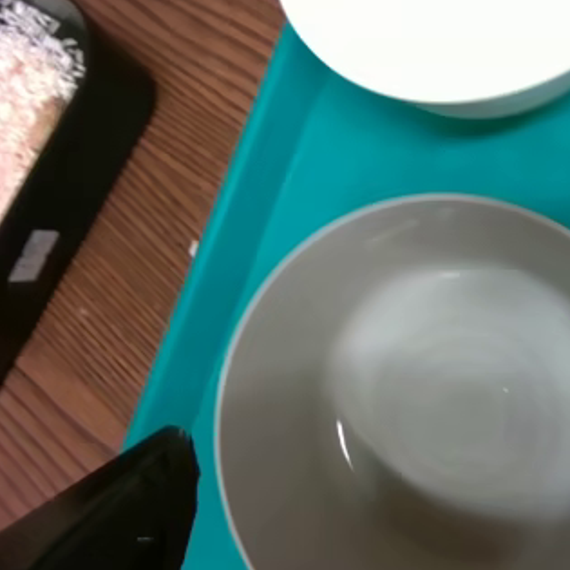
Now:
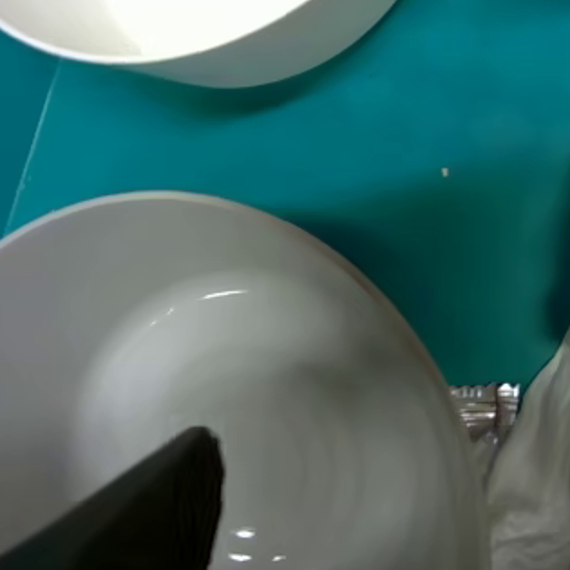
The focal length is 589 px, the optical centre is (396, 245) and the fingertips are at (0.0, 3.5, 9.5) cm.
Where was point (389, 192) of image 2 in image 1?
out of view
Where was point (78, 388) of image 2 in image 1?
[338, 337]
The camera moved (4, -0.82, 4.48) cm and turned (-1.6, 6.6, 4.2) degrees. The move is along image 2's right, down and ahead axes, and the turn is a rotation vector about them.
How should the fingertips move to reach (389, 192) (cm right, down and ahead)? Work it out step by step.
Same point in image 1: out of view, so can't triangulate
Depth by eye ≈ 14.7 cm
Right of the camera = (x - centre x) * depth / focal length = (389 - 396) * 14.7 / 589 = -0.2 cm
Down from the camera = (y - centre y) * depth / focal length = (192 - 245) * 14.7 / 589 = -1.3 cm
From the fingertips = (right, down, depth) - fingertips = (-0.2, -1.3, 14.7) - (0.0, 3.5, 9.5) = (-0.2, -4.8, 5.2) cm
Between the fingers? no
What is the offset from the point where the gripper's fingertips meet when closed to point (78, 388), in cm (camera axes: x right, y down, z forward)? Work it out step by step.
Same point in image 1: (338, 337)
Lens distortion: small
Corrected for the turn = (338, 337) rotated by (1.6, -6.6, -4.2) degrees = (275, 328)
Parallax in x = 275 - 78 = 197 px
Pixels from centre = 275 - 396 = -121 px
Depth = (focal length * move right - pixels from centre * move ahead) / parallax = (589 * 4 - (-121) * 4.48) / 197 = (2356 - (-542.08)) / 197 = 2898.08 / 197 = 14.7 cm
Right of the camera = (x - centre x) * depth / focal length = (78 - 396) * 14.7 / 589 = -7.9 cm
Down from the camera = (y - centre y) * depth / focal length = (388 - 245) * 14.7 / 589 = 3.6 cm
From the fingertips = (right, down, depth) - fingertips = (-7.9, 3.6, 14.7) - (0.0, 3.5, 9.5) = (-7.9, 0.1, 5.2) cm
Between the fingers? no
